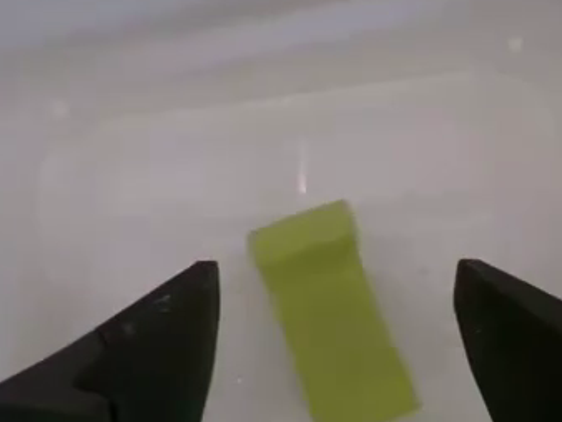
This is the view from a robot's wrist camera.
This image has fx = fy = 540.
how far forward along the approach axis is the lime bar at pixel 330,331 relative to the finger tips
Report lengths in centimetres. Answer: 4.2 cm.
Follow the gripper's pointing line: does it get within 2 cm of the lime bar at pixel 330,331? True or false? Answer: False.
